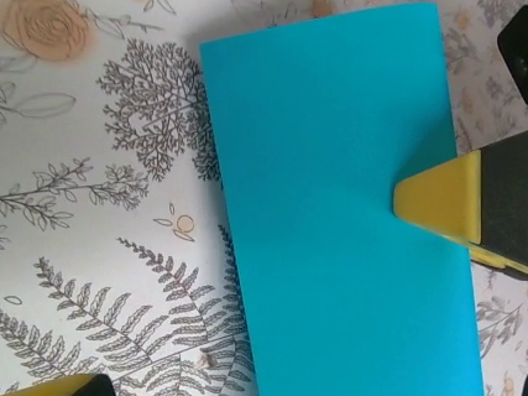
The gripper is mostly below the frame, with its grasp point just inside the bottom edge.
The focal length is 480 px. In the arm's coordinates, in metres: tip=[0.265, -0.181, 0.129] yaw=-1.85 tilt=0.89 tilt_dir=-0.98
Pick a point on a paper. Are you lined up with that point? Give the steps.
Paper: pixel (327, 105)
Going straight down, the gripper lands at: (130, 354)
Gap right in the image: about 0.059 m
Gap up in the image: about 0.099 m
Image right, in the arm's axes = (cos(yaw), sin(yaw)) = (cos(-1.85), sin(-1.85)) = (-0.276, -0.961)
Image up, in the arm's axes = (-sin(yaw), cos(yaw)) = (0.961, -0.276)
Move = gap right * image right + gap up * image up = 0.059 * (-0.276, -0.961) + 0.099 * (0.961, -0.276) = (0.079, -0.084) m
Target = tip + move = (0.265, -0.181) + (0.079, -0.084) = (0.344, -0.265) m
Distance to move = sqrt(0.079^2 + (-0.084)^2) = 0.115 m
Lined up (within 0.02 m)? 0.115 >= 0.02, so no
